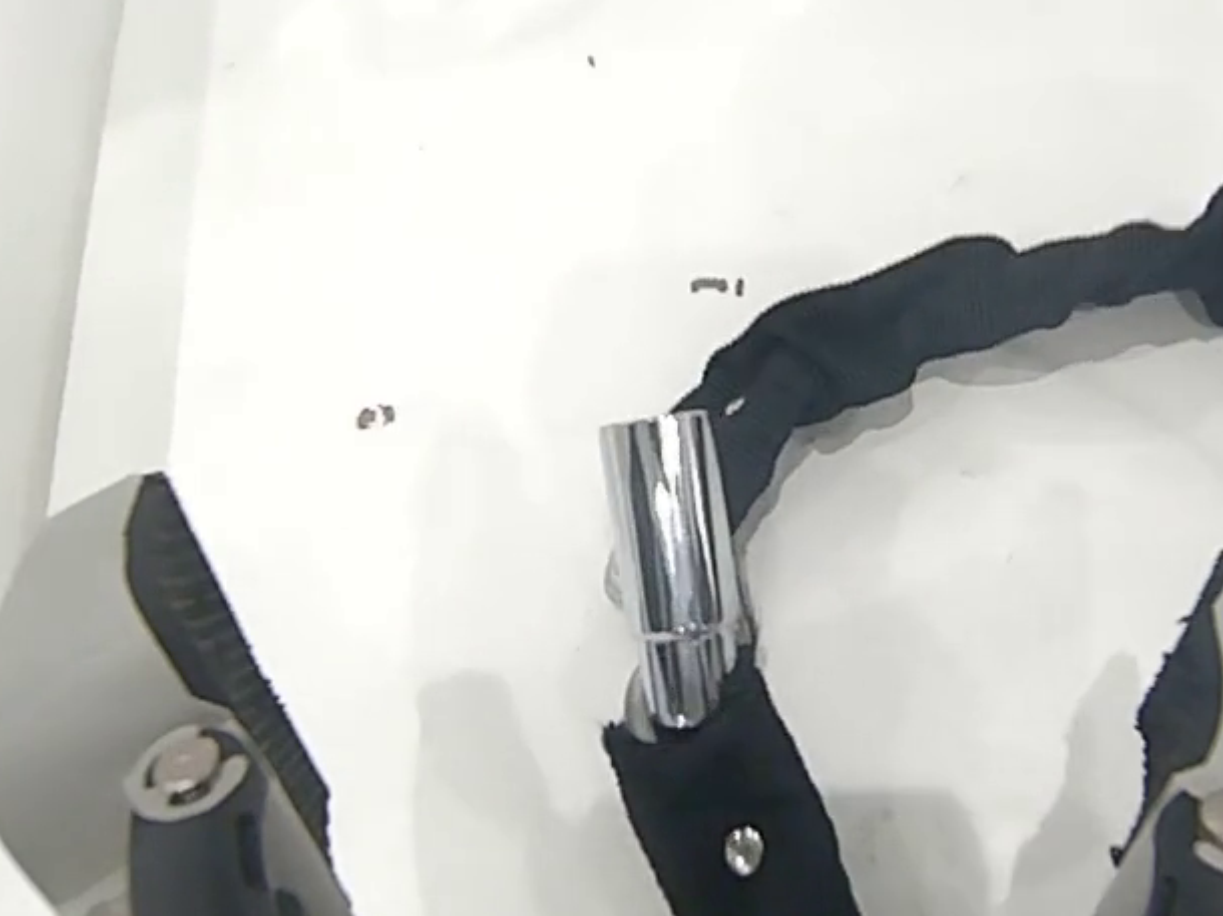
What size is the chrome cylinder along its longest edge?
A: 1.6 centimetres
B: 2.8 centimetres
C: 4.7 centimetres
C
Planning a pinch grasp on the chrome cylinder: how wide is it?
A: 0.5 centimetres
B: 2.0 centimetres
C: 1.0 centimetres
B
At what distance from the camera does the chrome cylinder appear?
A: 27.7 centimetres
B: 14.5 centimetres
B
